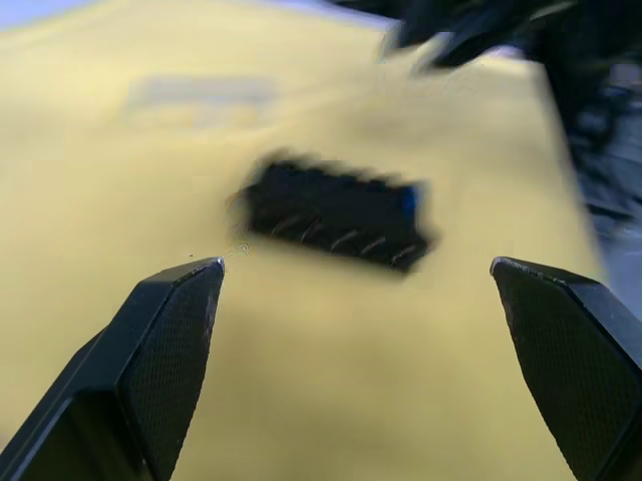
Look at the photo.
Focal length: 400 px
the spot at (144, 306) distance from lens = 0.07 m
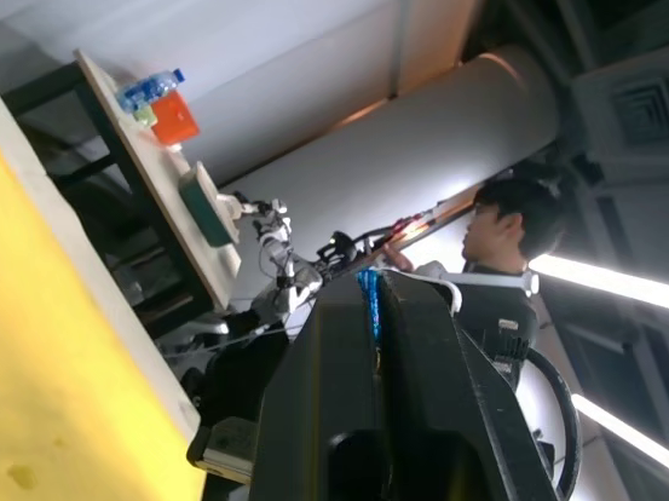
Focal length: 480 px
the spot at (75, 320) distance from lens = 0.43 m
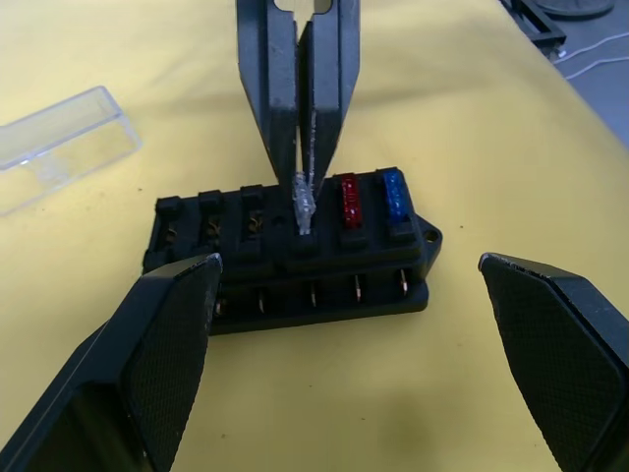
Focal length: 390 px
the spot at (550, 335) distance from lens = 0.07 m
